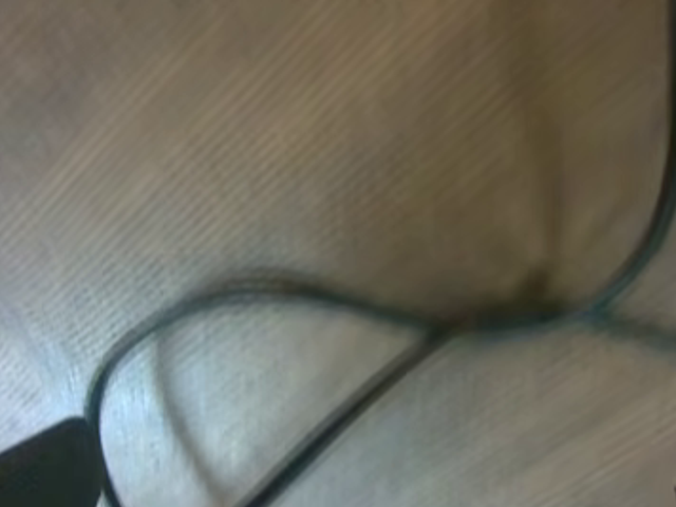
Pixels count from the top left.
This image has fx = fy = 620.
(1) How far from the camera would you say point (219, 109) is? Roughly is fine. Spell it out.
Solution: fourteen centimetres
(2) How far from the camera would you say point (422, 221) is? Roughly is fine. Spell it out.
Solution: thirteen centimetres
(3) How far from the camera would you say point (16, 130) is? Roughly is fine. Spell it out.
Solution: fifteen centimetres
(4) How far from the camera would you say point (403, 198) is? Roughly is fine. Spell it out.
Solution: thirteen centimetres
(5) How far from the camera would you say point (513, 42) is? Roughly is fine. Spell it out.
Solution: twelve centimetres
